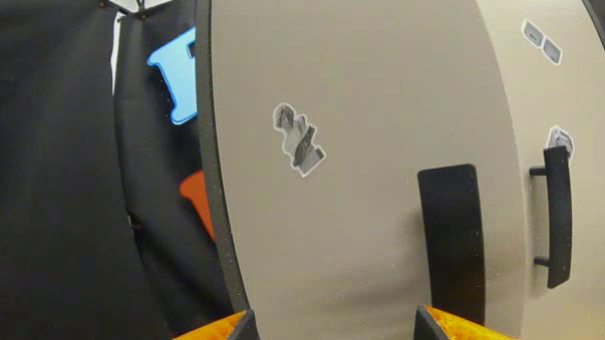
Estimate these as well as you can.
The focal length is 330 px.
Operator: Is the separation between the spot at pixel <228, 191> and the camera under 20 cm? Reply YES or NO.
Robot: NO.
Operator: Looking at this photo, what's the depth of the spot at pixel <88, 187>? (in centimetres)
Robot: I'd say 70.4 cm.
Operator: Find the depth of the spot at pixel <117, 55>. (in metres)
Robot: Estimated at 0.849 m.
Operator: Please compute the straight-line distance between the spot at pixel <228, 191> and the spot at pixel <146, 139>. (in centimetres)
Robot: About 70.3 cm.
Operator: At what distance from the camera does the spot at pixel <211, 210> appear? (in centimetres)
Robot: Looks like 31.5 cm.
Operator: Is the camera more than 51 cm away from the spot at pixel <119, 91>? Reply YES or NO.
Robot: YES.
